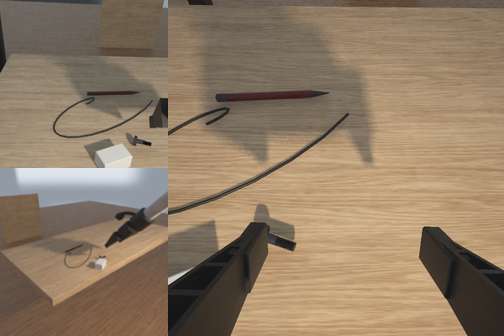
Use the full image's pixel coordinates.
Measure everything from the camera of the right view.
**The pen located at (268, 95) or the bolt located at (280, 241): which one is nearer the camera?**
the bolt

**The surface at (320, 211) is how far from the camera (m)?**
0.205 meters

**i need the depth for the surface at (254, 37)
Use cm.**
34.6 centimeters

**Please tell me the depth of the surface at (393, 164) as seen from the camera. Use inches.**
9.3 inches

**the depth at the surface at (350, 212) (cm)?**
20.6 centimeters

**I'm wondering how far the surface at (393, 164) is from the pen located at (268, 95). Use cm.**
17.2 centimeters

